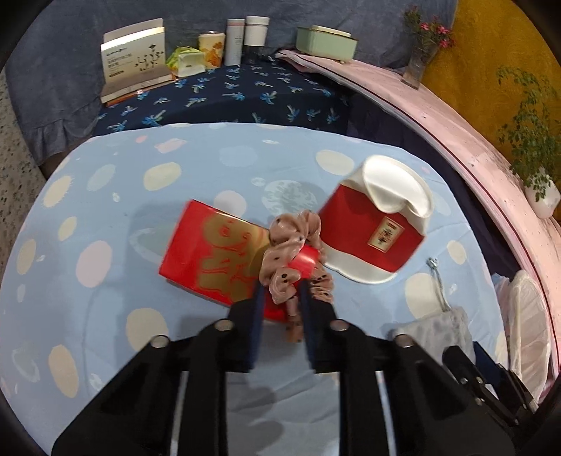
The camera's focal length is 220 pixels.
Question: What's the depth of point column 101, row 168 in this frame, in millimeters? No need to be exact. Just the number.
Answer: 205

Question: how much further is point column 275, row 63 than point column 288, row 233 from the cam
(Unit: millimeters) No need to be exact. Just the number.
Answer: 538

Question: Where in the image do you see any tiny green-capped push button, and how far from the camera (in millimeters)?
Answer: No tiny green-capped push button in this image

